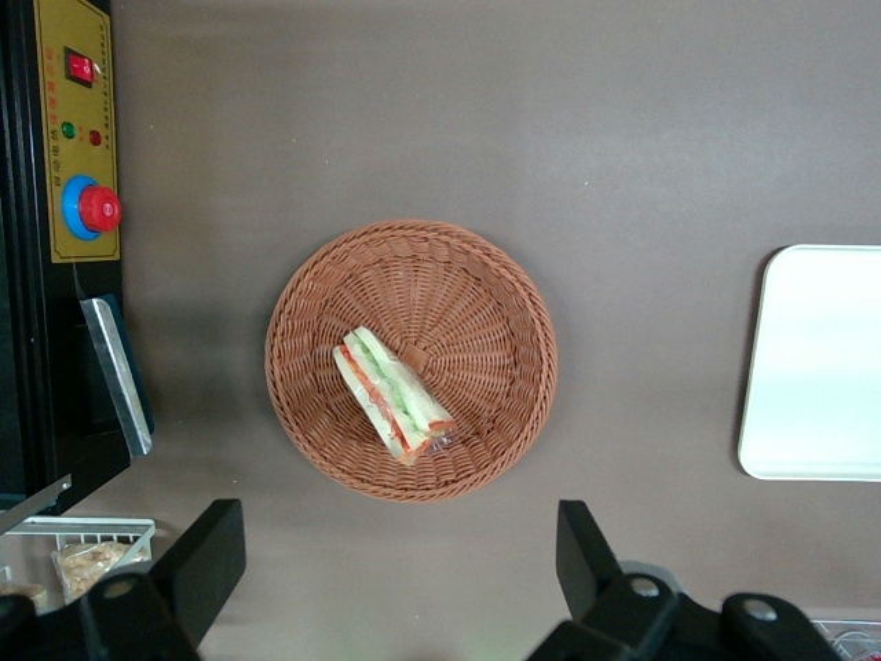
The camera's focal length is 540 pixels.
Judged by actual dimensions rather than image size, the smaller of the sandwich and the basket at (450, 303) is the sandwich.
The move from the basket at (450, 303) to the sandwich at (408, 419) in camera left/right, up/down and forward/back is 40 millimeters to the left, 110 millimeters down and 72 millimeters back.
